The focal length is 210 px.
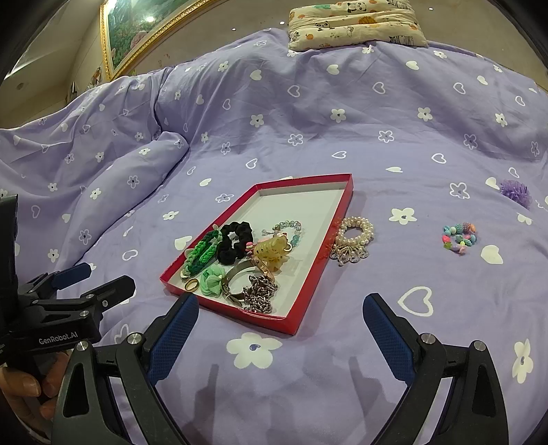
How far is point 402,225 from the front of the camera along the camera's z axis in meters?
0.248

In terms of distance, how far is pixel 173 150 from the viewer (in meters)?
0.712

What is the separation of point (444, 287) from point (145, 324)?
300mm

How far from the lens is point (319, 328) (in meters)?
0.160

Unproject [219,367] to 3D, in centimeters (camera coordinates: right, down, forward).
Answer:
(-4.2, 10.9, 12.9)

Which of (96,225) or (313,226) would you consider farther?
(96,225)

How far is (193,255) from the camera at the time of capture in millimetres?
296

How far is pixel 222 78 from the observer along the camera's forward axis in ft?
1.870

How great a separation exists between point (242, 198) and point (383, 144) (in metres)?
0.356

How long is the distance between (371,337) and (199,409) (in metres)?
0.142

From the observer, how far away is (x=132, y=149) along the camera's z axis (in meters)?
0.745

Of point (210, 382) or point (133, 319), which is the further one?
point (133, 319)

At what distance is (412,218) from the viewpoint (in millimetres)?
253

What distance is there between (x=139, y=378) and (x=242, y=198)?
38.9 centimetres

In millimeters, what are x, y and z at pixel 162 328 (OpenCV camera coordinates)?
(-48, 44, 74)

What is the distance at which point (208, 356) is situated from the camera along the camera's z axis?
139 millimetres

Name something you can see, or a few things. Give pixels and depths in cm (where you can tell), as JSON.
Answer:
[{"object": "colourful bead bracelet", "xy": [460, 237]}, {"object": "red shallow box", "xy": [325, 259], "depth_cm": 22.4}, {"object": "patterned pillow", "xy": [354, 22]}, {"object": "pearl bracelet", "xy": [354, 235]}, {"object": "chain", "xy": [260, 297]}, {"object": "purple scrunchie", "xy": [514, 192]}]
